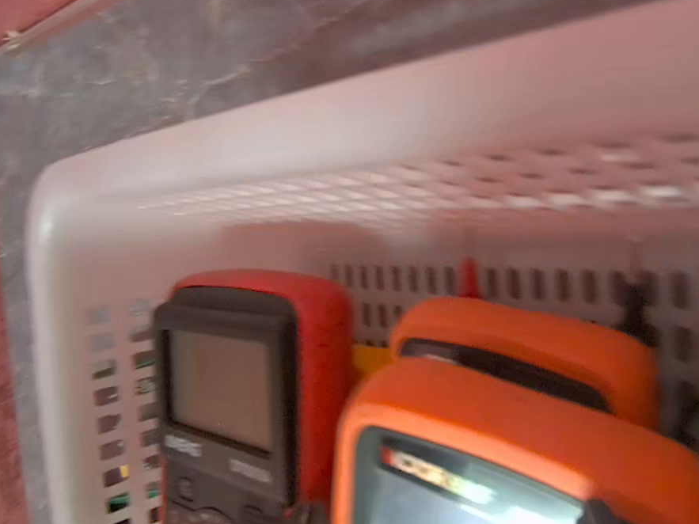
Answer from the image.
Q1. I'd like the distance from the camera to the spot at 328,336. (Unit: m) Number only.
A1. 0.18

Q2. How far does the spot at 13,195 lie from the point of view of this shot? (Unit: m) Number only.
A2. 0.58

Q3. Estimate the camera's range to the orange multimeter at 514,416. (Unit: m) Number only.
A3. 0.11

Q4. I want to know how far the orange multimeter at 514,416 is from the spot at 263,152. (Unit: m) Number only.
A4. 0.08

